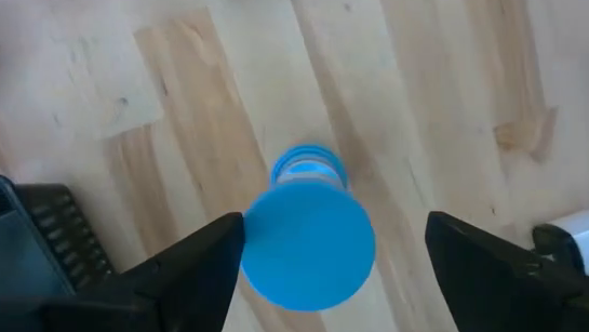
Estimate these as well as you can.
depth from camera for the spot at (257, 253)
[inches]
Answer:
Around 4.3 in.
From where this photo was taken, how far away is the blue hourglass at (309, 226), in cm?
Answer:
The blue hourglass at (309, 226) sits about 10.7 cm away.
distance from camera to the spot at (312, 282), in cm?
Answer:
Somewhere near 10.9 cm.
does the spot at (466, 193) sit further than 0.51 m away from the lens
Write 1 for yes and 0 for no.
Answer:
0
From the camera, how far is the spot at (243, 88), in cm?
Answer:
Roughly 19.5 cm.
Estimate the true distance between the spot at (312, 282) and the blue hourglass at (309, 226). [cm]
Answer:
approx 1.8 cm
